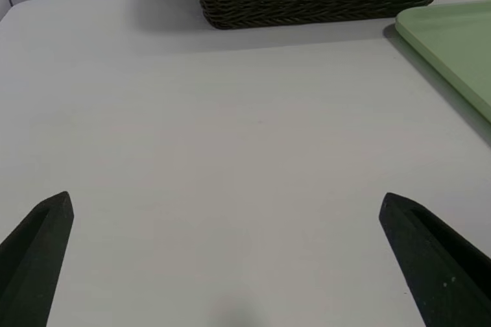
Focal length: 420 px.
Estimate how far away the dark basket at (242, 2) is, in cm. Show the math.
True span ≈ 23.0 cm
Opposite edges: (201, 4), (427, 4)
Apparent span = 427 - 201 = 226 px
Depth = focal length · true span / apparent span = 420 · 23.0 / 226 = 42.7 cm
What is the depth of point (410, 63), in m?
0.361
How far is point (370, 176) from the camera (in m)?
0.263
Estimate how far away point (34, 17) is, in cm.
51.6
